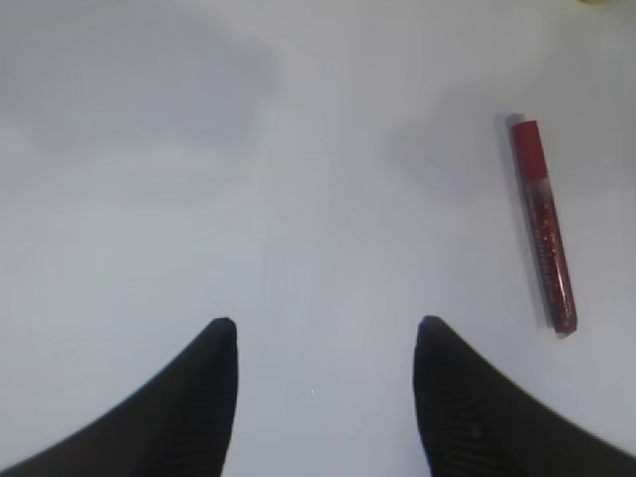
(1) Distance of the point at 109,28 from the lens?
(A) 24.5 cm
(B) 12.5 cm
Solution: (A) 24.5 cm
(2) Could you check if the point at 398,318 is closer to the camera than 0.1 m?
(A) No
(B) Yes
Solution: (A) No
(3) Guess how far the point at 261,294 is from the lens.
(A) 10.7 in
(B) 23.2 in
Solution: (A) 10.7 in
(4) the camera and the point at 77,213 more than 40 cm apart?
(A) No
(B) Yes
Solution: (A) No
